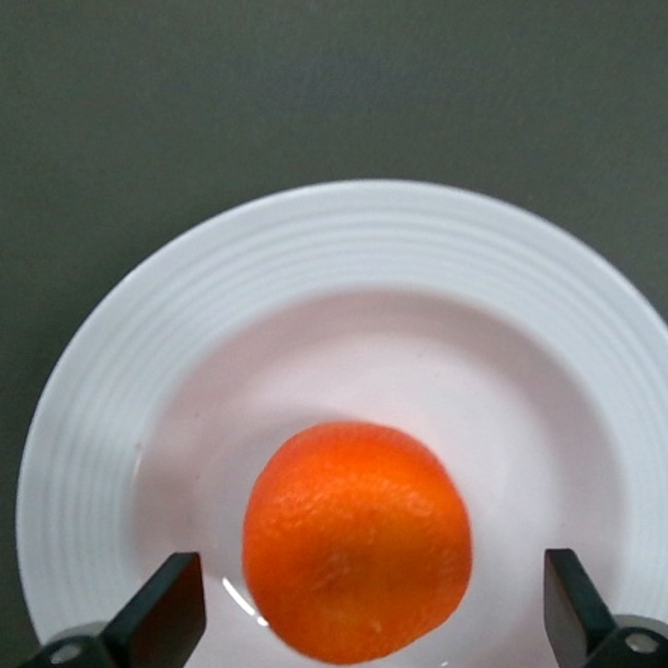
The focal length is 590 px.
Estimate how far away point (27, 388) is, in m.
0.200
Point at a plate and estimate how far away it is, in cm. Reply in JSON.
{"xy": [430, 309], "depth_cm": 18.3}
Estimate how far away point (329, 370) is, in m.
0.190
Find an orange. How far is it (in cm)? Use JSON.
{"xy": [356, 557], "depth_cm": 15.3}
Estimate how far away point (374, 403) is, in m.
0.194
